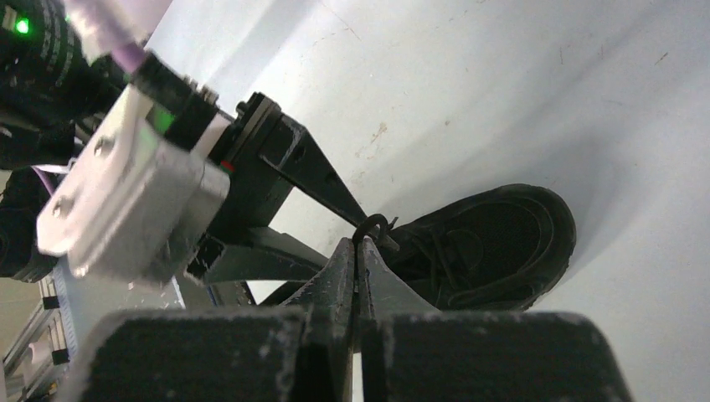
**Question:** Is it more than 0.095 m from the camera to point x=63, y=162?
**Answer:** Yep.

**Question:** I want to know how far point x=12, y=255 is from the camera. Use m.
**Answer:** Roughly 0.730 m.

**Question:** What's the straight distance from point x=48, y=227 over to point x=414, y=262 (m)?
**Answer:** Roughly 0.211 m.

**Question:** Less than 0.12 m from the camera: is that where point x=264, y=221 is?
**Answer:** Nope.

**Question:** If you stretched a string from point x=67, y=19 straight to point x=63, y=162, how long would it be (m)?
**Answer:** Roughly 0.096 m.

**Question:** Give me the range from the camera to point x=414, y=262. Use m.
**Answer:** Roughly 0.269 m.

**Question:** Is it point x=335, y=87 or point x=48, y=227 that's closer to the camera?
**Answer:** Point x=48, y=227.

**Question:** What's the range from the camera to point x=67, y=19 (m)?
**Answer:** Roughly 0.144 m.

